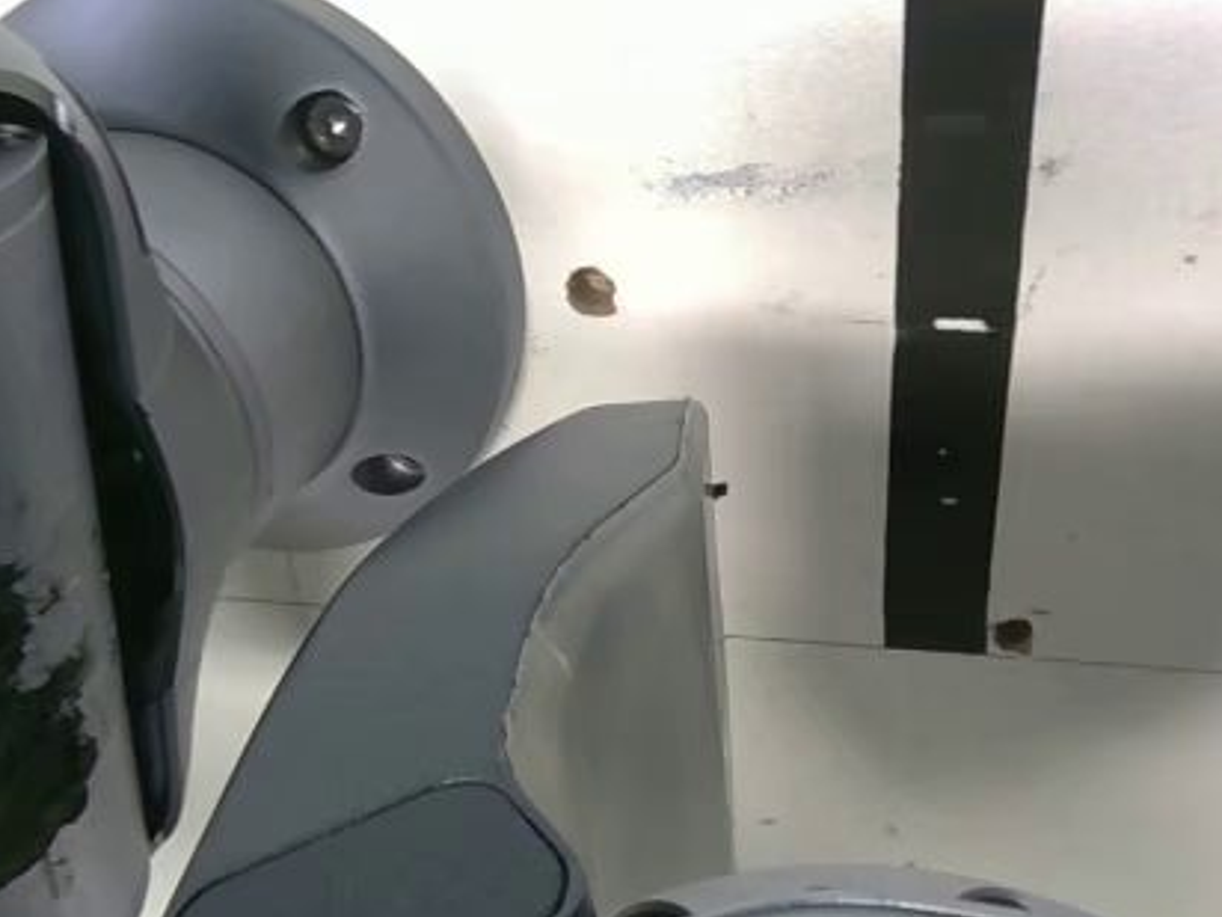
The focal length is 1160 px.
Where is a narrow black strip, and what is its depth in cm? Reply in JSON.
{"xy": [968, 253], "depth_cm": 18.6}
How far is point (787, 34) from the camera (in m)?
0.173
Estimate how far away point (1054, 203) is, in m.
0.180
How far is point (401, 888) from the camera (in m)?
0.069
